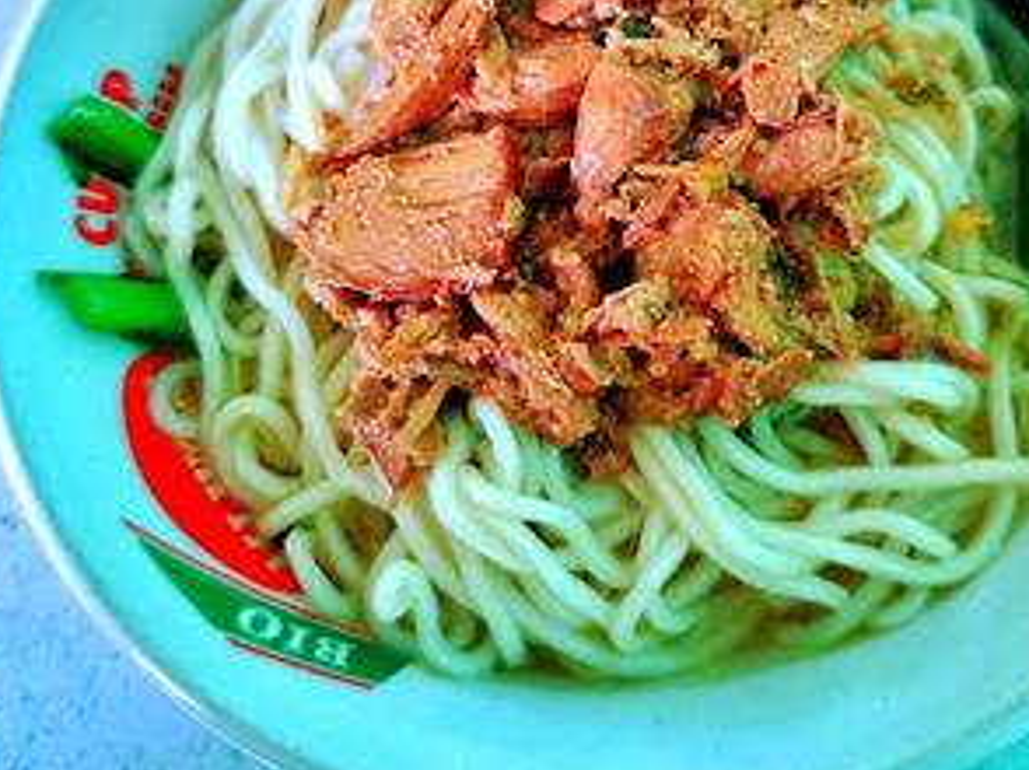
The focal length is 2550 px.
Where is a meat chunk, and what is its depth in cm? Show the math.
Position in the image: (418, 218)
Opposite edges: (306, 257), (516, 180)
Size in the image = √((516 − 306)² + (257 − 180)²) = 224 px
True size ≈ 3.3 cm
Distance from the camera = focal length × true size / size in the image = 2550 × 3.3 / 224 = 37.6 cm
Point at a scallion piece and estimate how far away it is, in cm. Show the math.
Position in the image: (120, 302)
Opposite edges: (43, 278), (187, 327)
Size in the image = √((187 − 43)² + (327 − 278)²) = 152 px
True size ≈ 2.3 cm
Distance from the camera = focal length × true size / size in the image = 2550 × 2.3 / 152 = 38.6 cm
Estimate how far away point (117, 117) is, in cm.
40.7
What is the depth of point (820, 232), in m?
0.38
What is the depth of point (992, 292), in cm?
39.6
